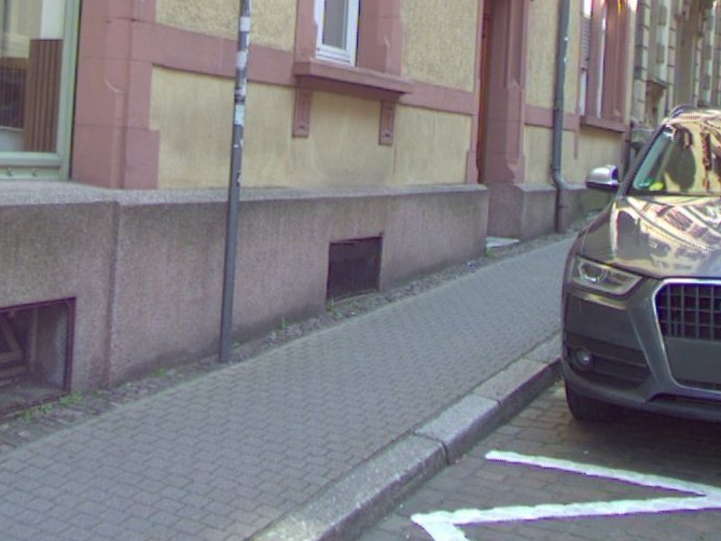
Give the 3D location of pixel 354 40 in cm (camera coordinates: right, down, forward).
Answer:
(-4, -167, 808)

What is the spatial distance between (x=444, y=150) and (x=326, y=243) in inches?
101

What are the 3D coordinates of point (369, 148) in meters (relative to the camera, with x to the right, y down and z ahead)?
(0.06, -0.85, 7.86)

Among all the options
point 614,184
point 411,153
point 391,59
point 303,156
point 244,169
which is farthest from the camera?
point 411,153

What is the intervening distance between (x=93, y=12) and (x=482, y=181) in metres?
6.78

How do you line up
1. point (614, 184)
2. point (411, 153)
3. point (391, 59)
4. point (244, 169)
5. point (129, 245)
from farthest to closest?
point (411, 153), point (391, 59), point (614, 184), point (244, 169), point (129, 245)

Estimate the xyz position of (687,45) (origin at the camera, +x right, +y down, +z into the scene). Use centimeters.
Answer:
(634, -428, 2196)

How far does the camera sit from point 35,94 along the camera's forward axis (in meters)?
5.26

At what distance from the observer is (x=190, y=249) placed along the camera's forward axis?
5.52 meters

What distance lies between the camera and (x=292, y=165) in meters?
6.78

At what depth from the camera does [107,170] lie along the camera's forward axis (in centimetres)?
511

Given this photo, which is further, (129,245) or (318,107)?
(318,107)

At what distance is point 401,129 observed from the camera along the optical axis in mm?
8403

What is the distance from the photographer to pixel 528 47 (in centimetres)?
1137

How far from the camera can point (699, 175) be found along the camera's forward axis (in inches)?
279

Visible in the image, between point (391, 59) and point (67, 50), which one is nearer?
point (67, 50)

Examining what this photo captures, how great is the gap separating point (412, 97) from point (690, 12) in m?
13.4

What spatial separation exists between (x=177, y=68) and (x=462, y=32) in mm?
4482

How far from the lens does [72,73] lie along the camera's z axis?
5132 millimetres

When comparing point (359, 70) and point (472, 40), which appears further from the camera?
point (472, 40)

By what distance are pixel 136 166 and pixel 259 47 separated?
4.51 ft

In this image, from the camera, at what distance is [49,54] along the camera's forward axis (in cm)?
522

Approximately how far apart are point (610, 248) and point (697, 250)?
403mm
